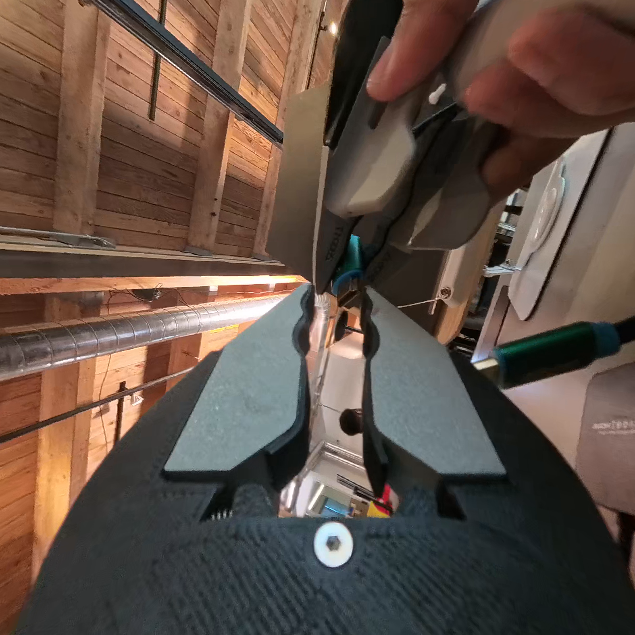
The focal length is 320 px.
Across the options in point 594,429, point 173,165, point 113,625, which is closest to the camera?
point 113,625

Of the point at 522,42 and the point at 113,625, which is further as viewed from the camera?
the point at 522,42

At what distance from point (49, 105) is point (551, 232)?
115.79 inches

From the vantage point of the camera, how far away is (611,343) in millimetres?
98

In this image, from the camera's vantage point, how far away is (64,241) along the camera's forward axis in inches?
90.94

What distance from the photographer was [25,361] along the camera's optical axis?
5.580ft

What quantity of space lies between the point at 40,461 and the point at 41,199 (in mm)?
2004

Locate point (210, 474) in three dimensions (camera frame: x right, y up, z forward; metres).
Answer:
(-0.020, -0.031, 0.065)

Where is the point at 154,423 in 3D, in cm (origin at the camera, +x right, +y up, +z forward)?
(-3.6, -2.4, 7.6)

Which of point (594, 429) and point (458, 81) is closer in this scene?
point (458, 81)

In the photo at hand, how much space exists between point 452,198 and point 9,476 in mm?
3612

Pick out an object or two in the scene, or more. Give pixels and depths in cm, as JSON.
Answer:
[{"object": "switch", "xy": [629, 434], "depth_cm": 12.3}]

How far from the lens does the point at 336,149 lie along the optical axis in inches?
5.16

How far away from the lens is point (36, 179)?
2219 millimetres

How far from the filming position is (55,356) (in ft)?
5.974

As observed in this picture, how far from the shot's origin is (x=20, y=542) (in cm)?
281.0

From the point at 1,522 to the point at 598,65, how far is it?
3.883m

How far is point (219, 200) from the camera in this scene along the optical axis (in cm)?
336.9
